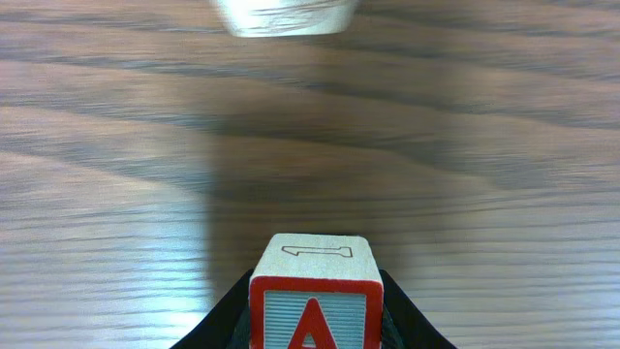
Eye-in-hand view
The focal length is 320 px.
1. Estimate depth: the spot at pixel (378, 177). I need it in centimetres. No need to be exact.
10 cm
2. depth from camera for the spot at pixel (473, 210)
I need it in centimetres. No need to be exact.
10 cm
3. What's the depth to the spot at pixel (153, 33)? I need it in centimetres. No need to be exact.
9 cm
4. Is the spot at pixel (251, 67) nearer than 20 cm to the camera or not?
yes
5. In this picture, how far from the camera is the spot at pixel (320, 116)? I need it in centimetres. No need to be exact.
10 cm
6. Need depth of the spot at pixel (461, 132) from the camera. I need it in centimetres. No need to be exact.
10 cm
